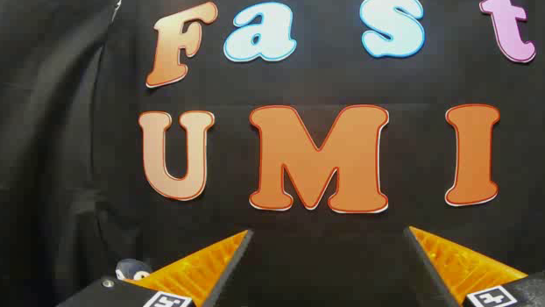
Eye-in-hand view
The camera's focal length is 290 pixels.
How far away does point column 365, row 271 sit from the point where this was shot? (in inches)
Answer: 26.5
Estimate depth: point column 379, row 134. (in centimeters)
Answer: 67.8
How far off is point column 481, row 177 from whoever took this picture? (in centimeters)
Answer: 59.8
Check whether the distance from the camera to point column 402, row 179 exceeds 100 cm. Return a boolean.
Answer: false
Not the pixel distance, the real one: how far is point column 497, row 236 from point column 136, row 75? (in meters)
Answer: 1.302
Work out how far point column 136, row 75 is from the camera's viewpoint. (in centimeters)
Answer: 95.0
